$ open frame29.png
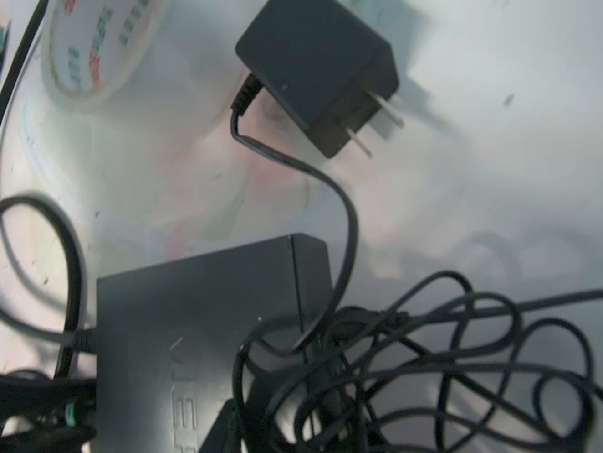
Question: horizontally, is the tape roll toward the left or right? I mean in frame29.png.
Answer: left

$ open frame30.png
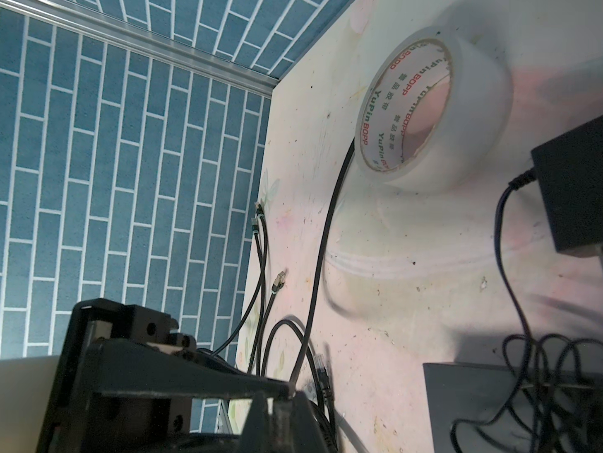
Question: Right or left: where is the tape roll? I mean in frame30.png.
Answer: right

